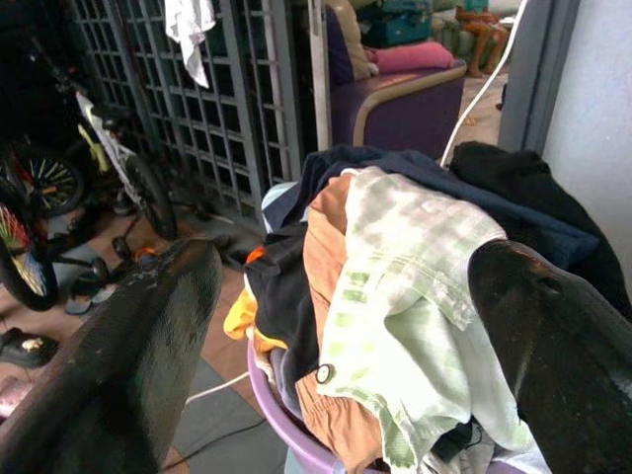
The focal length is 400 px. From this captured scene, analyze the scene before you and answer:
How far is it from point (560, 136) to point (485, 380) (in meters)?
0.696

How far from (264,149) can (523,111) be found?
85.2cm

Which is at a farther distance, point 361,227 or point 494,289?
point 361,227

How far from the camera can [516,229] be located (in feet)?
1.091

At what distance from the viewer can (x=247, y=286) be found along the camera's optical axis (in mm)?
429

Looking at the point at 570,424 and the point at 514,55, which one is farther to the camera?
the point at 514,55

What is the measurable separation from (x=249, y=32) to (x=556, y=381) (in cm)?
129.5

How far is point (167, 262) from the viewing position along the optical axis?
81mm

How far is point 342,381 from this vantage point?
0.270 meters

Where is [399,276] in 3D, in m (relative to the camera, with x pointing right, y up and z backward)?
(0.054, -0.029, -0.274)

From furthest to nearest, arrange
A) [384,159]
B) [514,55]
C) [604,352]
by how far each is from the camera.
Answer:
[514,55]
[384,159]
[604,352]

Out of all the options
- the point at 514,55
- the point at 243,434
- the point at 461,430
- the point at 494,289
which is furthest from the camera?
the point at 243,434

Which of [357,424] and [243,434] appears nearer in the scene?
[357,424]

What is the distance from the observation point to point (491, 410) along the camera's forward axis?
0.841 ft

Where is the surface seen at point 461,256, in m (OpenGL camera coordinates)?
(0.101, -0.016, -0.286)

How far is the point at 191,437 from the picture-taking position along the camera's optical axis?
0.949m

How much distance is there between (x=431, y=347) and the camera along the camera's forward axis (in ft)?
0.810

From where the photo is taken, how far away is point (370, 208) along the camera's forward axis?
34.8 cm

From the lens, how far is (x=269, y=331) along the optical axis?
1.188 ft

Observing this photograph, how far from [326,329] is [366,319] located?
41mm

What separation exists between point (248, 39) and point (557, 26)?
845mm

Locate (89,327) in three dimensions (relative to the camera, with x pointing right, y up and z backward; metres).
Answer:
(-0.036, -0.015, -0.063)

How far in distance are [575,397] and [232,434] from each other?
1026 mm
